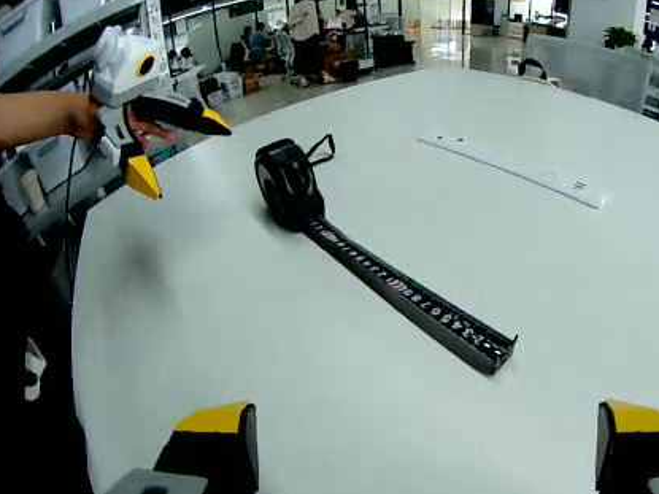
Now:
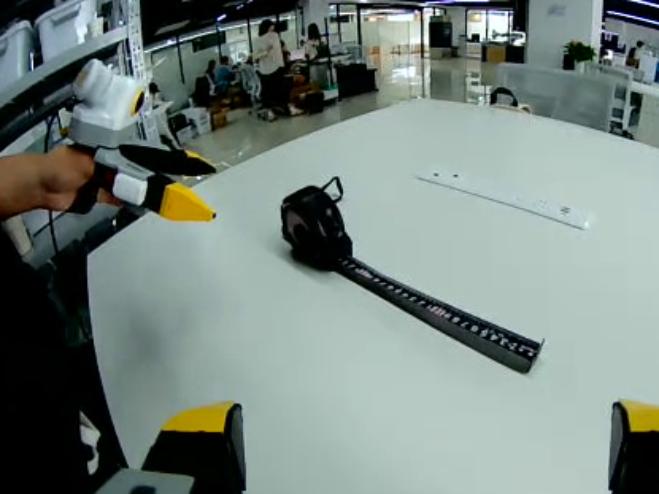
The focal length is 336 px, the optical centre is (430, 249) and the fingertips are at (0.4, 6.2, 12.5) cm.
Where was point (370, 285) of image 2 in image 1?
[334, 249]
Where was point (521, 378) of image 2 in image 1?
[484, 380]
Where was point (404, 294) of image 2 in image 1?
[366, 262]
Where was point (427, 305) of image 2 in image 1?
[388, 278]
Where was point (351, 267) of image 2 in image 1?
[318, 229]
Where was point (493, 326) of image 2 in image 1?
[458, 311]
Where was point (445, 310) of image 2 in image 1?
[406, 285]
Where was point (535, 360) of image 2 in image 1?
[504, 361]
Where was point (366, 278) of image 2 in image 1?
[330, 242]
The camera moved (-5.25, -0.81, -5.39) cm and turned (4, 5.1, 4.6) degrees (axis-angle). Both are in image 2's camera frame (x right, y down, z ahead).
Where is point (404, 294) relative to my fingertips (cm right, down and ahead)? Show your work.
Same point in image 1: (366, 262)
Lens distortion: small
Corrected for the turn = (366, 262) rotated by (-4, -5.1, -4.6) degrees = (336, 293)
Disparity in x = 336 - 404 = -68 px
Pixels from centre = 336 - 430 = -94 px
Depth = (focal length * move right - pixels from centre * move ahead) / disparity = (336 * (-5.25) - (-94) * (-5.39)) / (-68) = (-1764 - 506.66) / (-68) = -2270.66 / (-68) = 33.4 cm
Right of the camera = (x - centre x) * depth / focal length = (404 - 430) * 33.4 / 336 = -2.6 cm
Down from the camera = (y - centre y) * depth / focal length = (294 - 249) * 33.4 / 336 = 4.5 cm
Offset = (right, down, depth) - fingertips = (-2.6, 4.5, 33.4) - (0.4, 6.2, 12.5) = (-3.0, -1.7, 20.9) cm
Between the fingers? no
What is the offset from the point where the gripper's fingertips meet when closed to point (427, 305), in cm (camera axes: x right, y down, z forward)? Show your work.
Same point in image 1: (388, 278)
Lens distortion: small
Corrected for the turn = (388, 278) rotated by (-4, -5.1, -4.6) degrees = (360, 307)
Disparity in x = 360 - 427 = -67 px
Pixels from centre = 360 - 430 = -70 px
Depth = (focal length * move right - pixels from centre * move ahead) / disparity = (336 * (-5.25) - (-70) * (-5.39)) / (-67) = (-1764 - 377.3) / (-67) = -2141.3 / (-67) = 32.0 cm
Right of the camera = (x - centre x) * depth / focal length = (427 - 430) * 32.0 / 336 = -0.3 cm
Down from the camera = (y - centre y) * depth / focal length = (305 - 249) * 32.0 / 336 = 5.3 cm
Offset = (right, down, depth) - fingertips = (-0.3, 5.3, 32.0) - (0.4, 6.2, 12.5) = (-0.7, -0.9, 19.5) cm
Between the fingers? no
